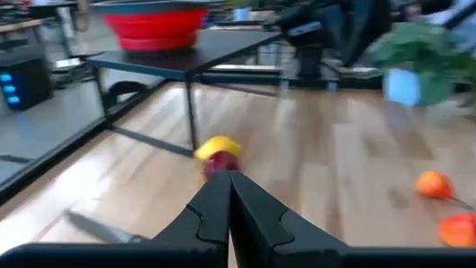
**Check whether the red bowl located at (x=155, y=23) sits less than 300 millimeters away from the jaw tips.
A: Yes B: No**
B

